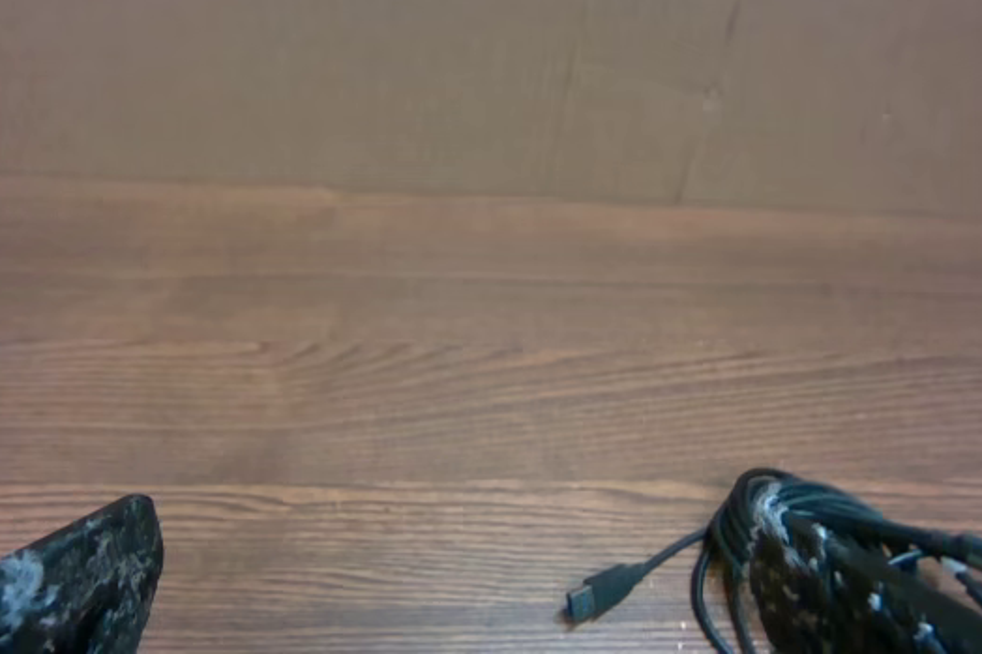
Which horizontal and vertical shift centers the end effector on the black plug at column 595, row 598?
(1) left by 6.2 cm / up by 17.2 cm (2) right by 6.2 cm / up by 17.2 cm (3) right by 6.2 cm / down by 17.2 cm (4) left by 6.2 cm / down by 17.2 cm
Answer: (3) right by 6.2 cm / down by 17.2 cm
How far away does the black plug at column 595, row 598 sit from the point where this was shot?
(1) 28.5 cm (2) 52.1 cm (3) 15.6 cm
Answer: (1) 28.5 cm
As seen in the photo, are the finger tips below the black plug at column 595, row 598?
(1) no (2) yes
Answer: (1) no
